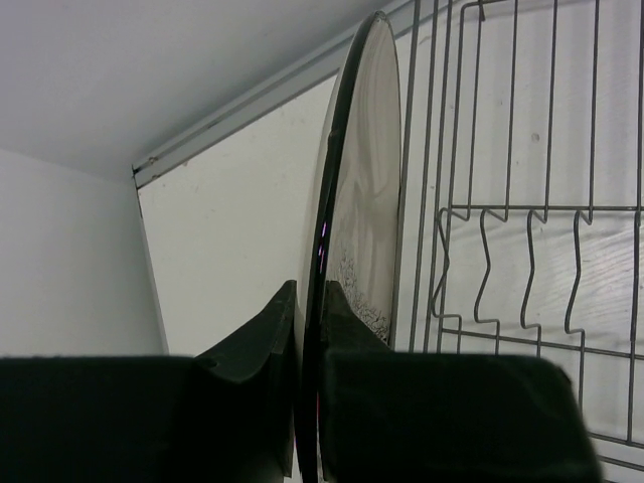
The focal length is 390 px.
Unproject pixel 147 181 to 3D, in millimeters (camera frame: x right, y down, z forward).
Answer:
(-254, -93, 560)

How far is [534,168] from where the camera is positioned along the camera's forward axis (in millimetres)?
336

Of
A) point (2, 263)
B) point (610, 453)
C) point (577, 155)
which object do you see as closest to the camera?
point (610, 453)

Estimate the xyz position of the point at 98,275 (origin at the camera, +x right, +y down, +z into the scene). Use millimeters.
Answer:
(-328, 41, 565)

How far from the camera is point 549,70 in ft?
1.112

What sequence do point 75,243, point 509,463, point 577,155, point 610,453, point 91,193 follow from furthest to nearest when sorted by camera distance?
1. point 91,193
2. point 75,243
3. point 577,155
4. point 610,453
5. point 509,463

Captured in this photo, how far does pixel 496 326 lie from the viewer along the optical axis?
0.332 metres

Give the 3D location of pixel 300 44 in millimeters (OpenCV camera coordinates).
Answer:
(-29, -239, 463)

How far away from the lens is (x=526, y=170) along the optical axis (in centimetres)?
33.8

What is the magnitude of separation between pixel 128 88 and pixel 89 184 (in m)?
0.211

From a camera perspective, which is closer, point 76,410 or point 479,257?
point 76,410

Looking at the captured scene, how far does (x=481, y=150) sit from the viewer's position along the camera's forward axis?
355 mm

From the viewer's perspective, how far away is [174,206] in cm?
51.0

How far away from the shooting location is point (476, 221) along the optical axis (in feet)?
1.153

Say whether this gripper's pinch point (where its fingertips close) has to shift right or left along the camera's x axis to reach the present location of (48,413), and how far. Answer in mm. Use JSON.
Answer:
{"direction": "left", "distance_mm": 17}

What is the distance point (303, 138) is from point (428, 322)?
23.7cm

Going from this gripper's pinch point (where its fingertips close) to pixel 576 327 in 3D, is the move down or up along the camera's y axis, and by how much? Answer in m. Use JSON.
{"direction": "down", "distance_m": 0.048}

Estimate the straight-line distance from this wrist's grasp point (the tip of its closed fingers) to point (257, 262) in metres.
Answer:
0.306

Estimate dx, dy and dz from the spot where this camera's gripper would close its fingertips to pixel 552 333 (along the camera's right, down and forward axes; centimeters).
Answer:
(19.0, 5.4, 16.5)

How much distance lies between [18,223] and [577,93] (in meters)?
0.632

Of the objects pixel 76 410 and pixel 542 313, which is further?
pixel 542 313

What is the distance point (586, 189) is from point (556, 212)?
2.8 centimetres

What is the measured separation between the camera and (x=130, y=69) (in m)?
0.445

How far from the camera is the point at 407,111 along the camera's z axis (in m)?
0.388

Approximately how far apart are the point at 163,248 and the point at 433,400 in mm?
526

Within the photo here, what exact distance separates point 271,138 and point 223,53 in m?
0.115

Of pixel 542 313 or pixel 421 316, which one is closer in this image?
pixel 542 313
